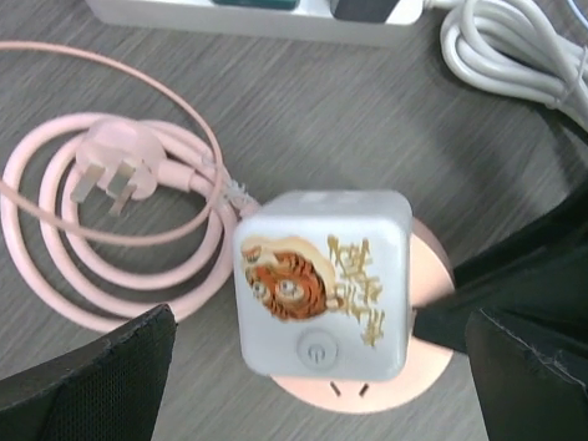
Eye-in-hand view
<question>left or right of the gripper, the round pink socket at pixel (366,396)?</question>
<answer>Right</answer>
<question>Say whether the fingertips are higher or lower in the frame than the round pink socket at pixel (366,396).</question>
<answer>Higher</answer>
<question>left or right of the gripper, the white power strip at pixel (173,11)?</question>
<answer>Left</answer>
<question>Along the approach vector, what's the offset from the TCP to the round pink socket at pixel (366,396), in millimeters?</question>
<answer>15mm</answer>
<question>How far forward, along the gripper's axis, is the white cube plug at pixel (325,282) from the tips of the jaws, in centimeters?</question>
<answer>1cm</answer>
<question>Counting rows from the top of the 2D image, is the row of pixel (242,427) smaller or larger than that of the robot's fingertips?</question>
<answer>Larger</answer>
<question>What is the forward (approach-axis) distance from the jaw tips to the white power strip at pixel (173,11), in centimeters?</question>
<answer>15cm</answer>
